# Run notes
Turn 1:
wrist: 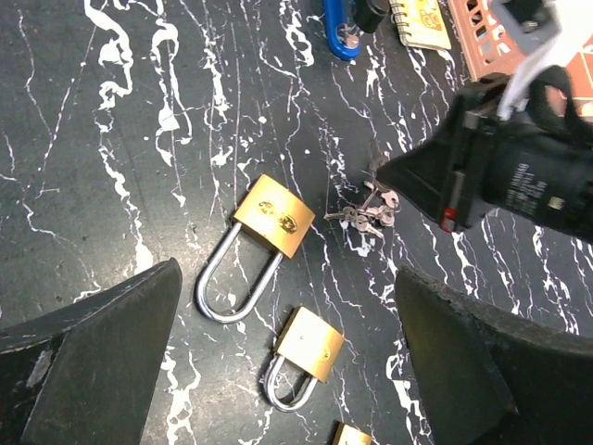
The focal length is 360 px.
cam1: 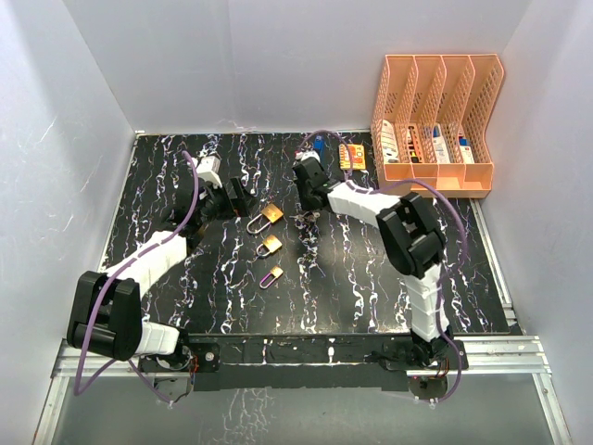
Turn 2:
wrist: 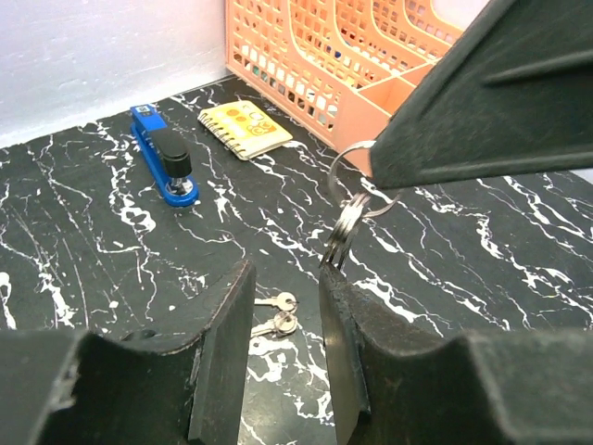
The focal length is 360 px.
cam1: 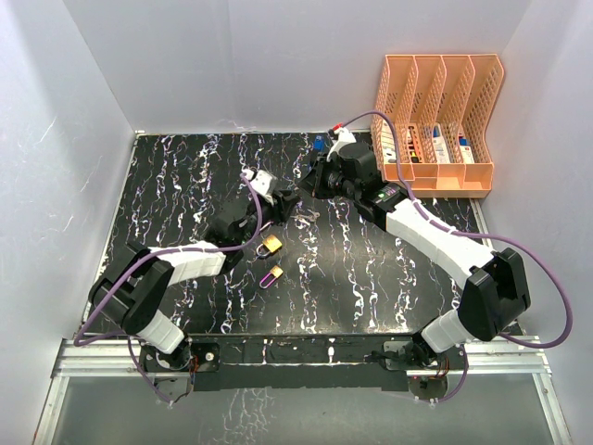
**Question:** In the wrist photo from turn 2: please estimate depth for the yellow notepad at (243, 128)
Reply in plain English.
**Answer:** 47.2 cm or so.

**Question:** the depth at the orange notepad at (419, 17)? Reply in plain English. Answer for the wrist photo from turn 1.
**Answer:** Approximately 42.9 cm.

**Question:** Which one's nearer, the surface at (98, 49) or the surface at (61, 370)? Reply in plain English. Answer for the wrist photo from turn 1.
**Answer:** The surface at (61, 370) sits closer.

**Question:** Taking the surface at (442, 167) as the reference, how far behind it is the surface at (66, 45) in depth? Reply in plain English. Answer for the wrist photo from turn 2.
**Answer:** Roughly 31.3 cm farther from the camera.

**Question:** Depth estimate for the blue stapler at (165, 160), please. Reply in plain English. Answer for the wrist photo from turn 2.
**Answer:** That's 35.4 cm.

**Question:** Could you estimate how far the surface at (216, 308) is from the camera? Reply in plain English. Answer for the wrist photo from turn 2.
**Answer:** Its depth is about 9.3 cm.

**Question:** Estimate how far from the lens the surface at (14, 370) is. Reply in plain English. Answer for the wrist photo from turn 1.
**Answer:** 6.1 cm.

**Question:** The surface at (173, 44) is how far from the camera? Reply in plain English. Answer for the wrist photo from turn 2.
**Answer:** I'd estimate 49.9 cm.

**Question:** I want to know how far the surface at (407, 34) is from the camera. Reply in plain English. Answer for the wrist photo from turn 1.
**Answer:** Maybe 41.6 cm.

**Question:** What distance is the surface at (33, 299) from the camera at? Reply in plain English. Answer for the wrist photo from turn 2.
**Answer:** Close to 30.1 cm.

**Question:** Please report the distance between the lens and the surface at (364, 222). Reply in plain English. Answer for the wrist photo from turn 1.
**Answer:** It's about 34.1 cm away.

